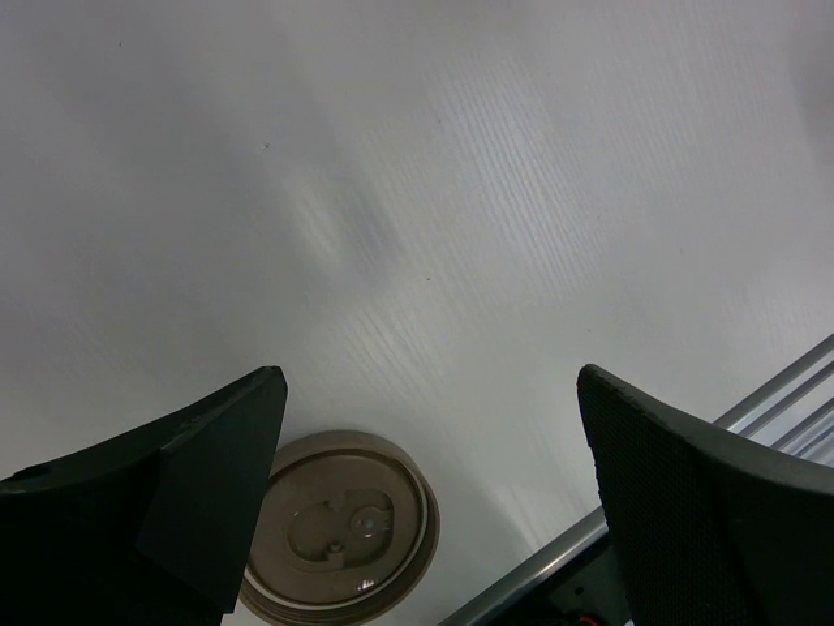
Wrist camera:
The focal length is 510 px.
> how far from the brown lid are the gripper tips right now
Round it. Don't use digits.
eighteen centimetres
